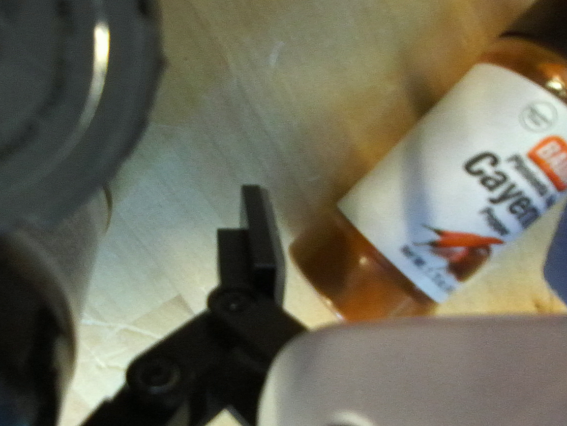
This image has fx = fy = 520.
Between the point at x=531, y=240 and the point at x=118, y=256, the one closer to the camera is the point at x=118, y=256.
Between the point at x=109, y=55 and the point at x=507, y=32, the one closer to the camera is the point at x=109, y=55.
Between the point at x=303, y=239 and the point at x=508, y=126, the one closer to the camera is the point at x=508, y=126.
